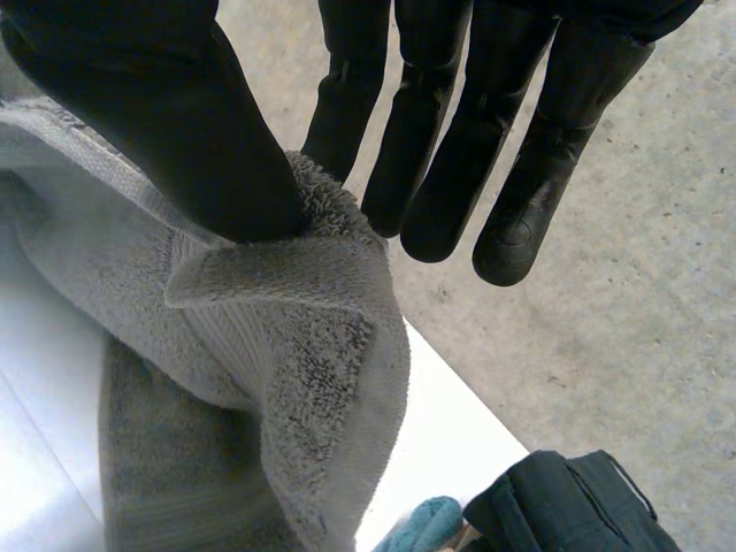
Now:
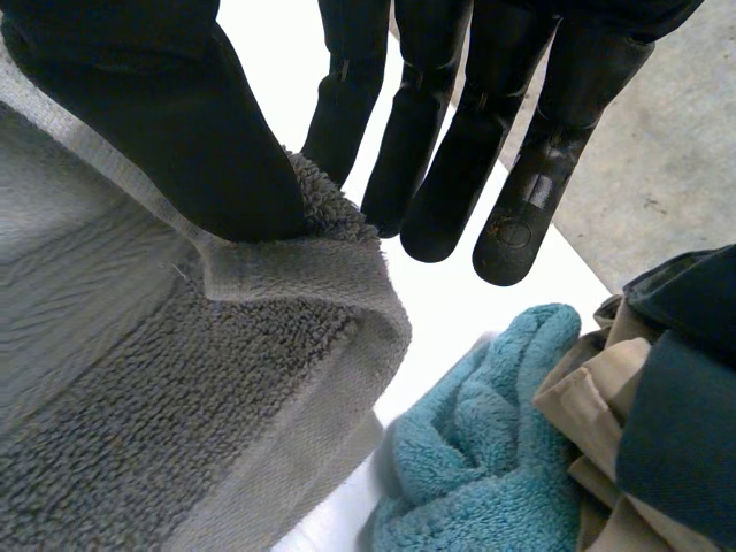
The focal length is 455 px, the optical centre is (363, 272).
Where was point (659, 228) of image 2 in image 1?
[563, 399]
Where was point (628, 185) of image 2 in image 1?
[532, 364]
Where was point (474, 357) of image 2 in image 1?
[383, 546]
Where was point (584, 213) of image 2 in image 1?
[502, 387]
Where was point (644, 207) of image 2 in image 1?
[547, 382]
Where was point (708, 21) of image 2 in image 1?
[563, 247]
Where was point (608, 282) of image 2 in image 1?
[529, 445]
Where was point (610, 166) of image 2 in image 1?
[515, 348]
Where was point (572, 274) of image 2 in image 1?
[494, 445]
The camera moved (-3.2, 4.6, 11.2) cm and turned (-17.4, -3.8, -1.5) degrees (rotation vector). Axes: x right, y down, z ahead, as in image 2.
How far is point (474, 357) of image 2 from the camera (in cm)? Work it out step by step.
In image 1: (383, 546)
Lens distortion: small
With the camera's turn undone = (383, 546) rotated by (17.4, 3.8, 1.5) degrees = (405, 384)
Shift in x = 405 − 474 = -69 px
Pixels from centre = 405 − 363 = 42 px
Depth = (focal length × move right − pixels from centre × move ahead) / shift = (455 × (-3.2) − 42 × 11.2) / (-69) = (-1456 − 470.4) / (-69) = -1926.4 / (-69) = 27.9 cm
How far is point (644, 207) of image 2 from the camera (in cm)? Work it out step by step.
In image 1: (547, 382)
Lens distortion: small
With the camera's turn undone = (547, 382) rotated by (17.4, 3.8, 1.5) degrees = (576, 248)
Shift in x = 576 − 644 = -68 px
Pixels from centre = 576 − 363 = 213 px
Depth = (focal length × move right − pixels from centre × move ahead) / shift = (455 × (-3.2) − 213 × 11.2) / (-68) = (-1456 − 2385.6) / (-68) = -3841.6 / (-68) = 56.5 cm
